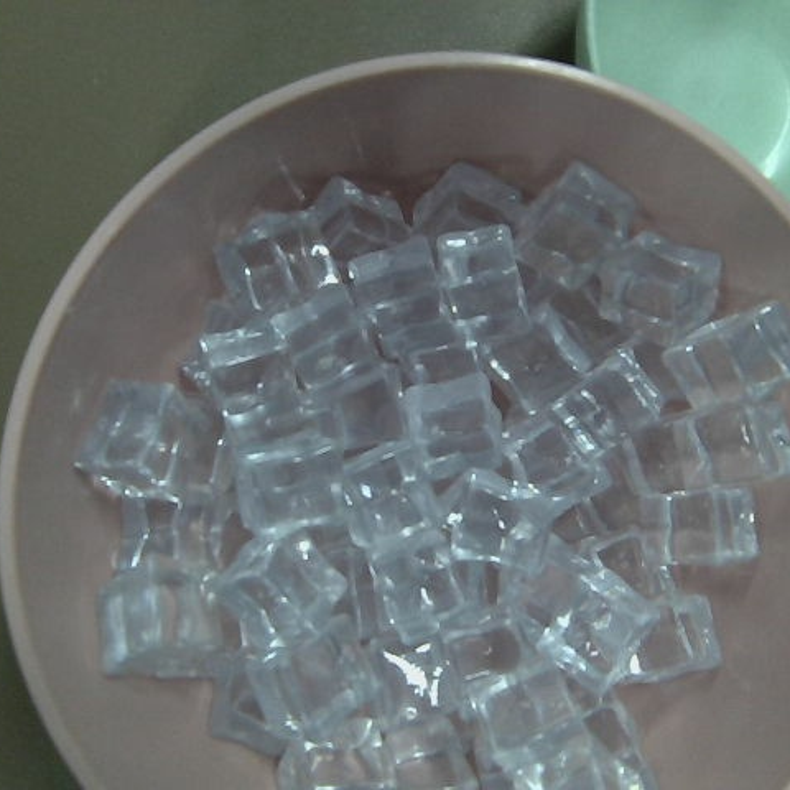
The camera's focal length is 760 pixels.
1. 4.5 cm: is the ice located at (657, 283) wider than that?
No.
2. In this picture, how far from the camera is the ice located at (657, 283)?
Approx. 8.0 in.
